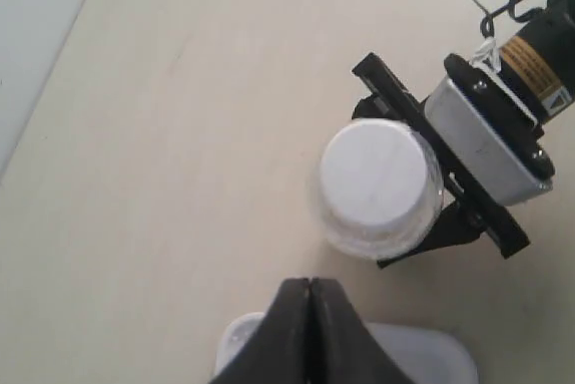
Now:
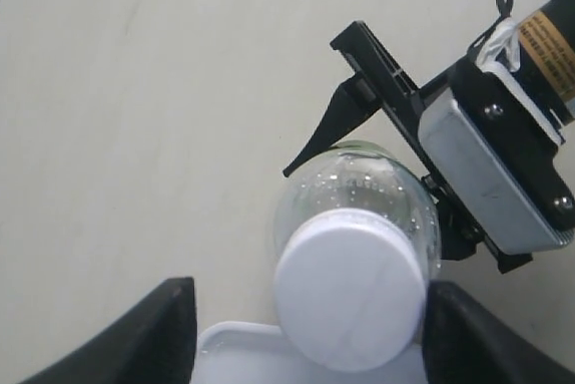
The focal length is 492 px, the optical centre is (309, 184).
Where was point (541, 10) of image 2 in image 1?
[516, 35]
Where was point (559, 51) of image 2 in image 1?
[532, 61]
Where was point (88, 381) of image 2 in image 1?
on the gripper
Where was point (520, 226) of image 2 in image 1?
[506, 173]
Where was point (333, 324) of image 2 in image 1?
[361, 191]
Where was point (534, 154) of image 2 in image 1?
[513, 120]
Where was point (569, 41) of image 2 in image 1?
[539, 53]
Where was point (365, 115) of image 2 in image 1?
hidden
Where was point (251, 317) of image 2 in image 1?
hidden
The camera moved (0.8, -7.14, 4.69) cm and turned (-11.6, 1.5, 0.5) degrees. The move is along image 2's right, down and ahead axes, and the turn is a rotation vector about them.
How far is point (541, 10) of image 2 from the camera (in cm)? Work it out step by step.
Same point in image 1: (516, 35)
Lens distortion: small
Corrected for the turn = (516, 35) rotated by (11.6, -1.5, -0.5) degrees = (517, -82)
Shift in y = -82 - 10 = -92 px
Pixels from centre = -82 - 184 = -266 px
Depth = (focal length * move down - pixels from centre * move ahead) / shift = (492 * (-7.14) - (-266) * 4.69) / (-92) = (-3512.88 - (-1247.54)) / (-92) = -2265.34 / (-92) = 24.6 cm
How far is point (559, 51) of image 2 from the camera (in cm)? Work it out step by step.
Same point in image 1: (532, 61)
Lens distortion: small
Corrected for the turn = (532, 61) rotated by (11.6, -1.5, -0.5) degrees = (531, -52)
Shift in y = -52 - 51 = -103 px
Pixels from centre = -52 - 184 = -236 px
Depth = (focal length * move down - pixels from centre * move ahead) / shift = (492 * (-7.14) - (-236) * 4.69) / (-103) = (-3512.88 - (-1106.84)) / (-103) = -2406.04 / (-103) = 23.4 cm
